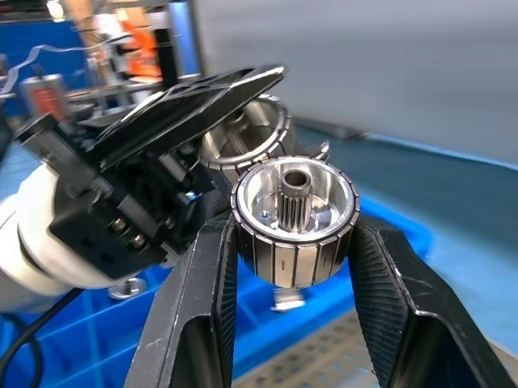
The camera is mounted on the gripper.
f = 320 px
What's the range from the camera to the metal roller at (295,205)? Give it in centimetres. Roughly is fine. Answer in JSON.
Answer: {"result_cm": 8}
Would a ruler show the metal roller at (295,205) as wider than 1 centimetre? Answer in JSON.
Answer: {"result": true}
